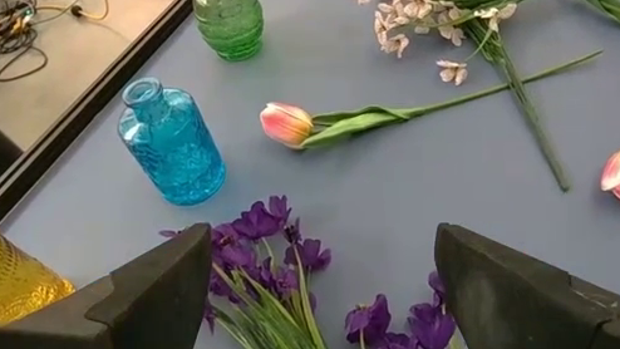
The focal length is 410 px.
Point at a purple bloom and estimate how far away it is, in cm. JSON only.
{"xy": [367, 318], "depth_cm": 23.4}
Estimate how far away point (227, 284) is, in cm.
24.5
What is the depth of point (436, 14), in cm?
40.6
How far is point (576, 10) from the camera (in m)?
0.42
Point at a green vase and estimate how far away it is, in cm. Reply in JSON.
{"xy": [227, 9], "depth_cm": 42.4}
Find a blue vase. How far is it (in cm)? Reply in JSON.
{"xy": [163, 129], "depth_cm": 30.3}
